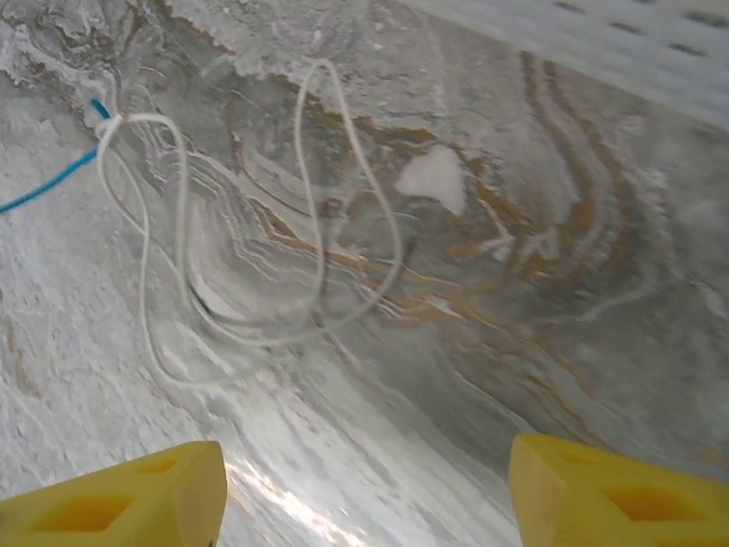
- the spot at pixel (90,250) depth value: 18 cm
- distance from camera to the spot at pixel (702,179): 12 cm
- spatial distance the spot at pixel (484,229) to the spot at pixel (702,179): 5 cm
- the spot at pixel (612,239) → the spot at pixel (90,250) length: 17 cm
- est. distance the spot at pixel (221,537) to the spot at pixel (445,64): 16 cm
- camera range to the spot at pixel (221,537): 15 cm
